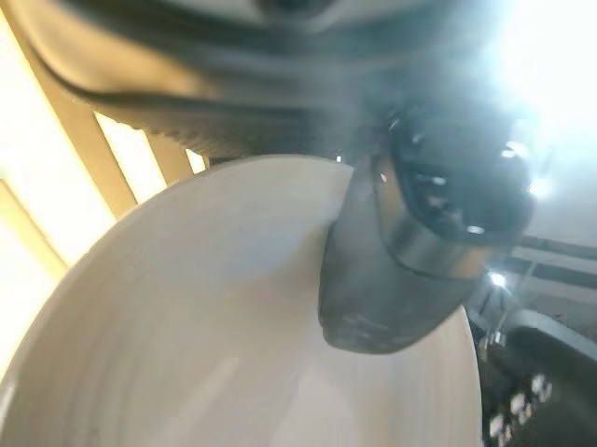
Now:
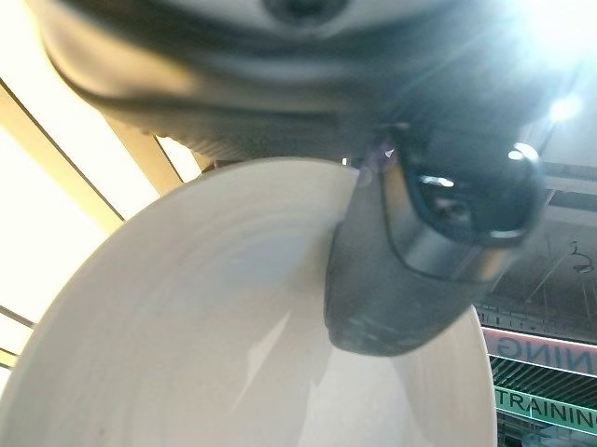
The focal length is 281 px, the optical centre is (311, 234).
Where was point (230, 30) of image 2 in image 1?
moved
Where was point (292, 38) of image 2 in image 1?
moved
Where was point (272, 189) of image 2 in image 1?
moved
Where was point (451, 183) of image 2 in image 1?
on the gripper
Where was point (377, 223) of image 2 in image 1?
moved
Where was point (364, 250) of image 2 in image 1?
moved
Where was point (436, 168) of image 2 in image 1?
on the gripper
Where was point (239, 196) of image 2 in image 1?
moved
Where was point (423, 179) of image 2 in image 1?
on the gripper
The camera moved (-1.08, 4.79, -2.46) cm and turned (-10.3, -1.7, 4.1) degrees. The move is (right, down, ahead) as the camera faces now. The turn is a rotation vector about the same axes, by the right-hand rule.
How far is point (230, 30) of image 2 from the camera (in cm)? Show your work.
In image 1: it moved, so can't triangulate
Depth by eye ≈ 7.3 cm
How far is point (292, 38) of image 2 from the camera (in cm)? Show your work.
In image 1: it moved, so can't triangulate
Depth by eye ≈ 7.4 cm
